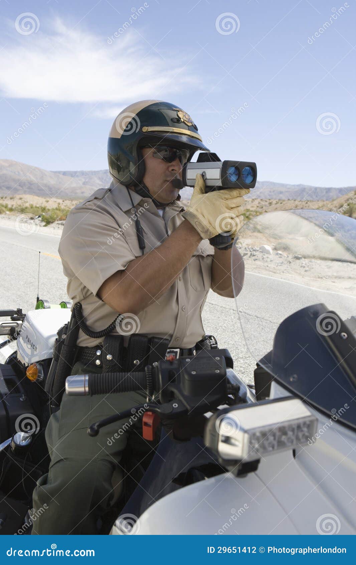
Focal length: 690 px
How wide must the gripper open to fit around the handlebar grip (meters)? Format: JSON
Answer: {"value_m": 0.04}
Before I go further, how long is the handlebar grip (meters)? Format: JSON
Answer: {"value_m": 0.15}
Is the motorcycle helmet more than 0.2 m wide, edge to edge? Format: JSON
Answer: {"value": true}
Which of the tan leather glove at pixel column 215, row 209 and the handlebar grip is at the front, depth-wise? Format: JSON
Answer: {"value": "handlebar grip"}
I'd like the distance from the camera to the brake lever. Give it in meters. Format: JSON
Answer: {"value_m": 1.24}
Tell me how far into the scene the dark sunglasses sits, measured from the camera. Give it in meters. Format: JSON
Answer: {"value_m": 1.97}
